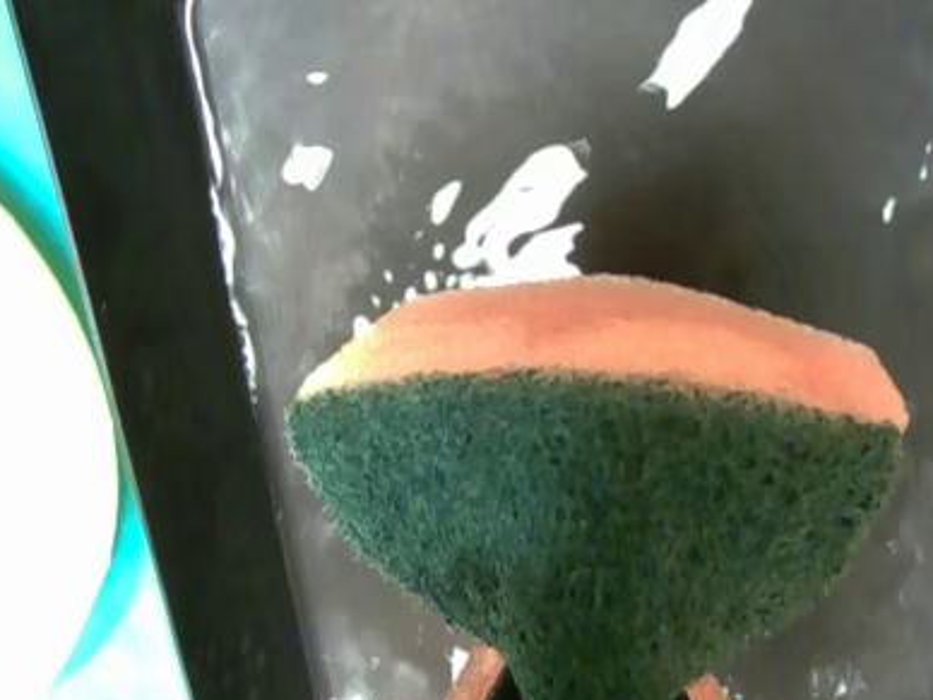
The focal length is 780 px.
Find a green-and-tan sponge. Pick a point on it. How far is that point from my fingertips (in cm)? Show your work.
Where the fingertips would meet: at (583, 677), depth ~ 9.5 cm
Green-and-tan sponge: at (616, 511), depth ~ 7.0 cm
Forward = object depth - fingertip depth = 7.0 - 9.5 = -2.5 cm
Right of the fingertips ~ 0.3 cm
Down from the fingertips ~ -2.4 cm
Total distance = sqrt(forward**2 + right**2 + down**2) = sqrt((-2.5)**2 + 0.3**2 + (-2.4)**2) = 3.5 cm
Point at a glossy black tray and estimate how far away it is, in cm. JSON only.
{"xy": [813, 193], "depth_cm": 16.5}
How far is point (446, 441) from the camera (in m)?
0.073
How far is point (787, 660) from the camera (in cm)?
19.6
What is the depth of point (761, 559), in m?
0.073
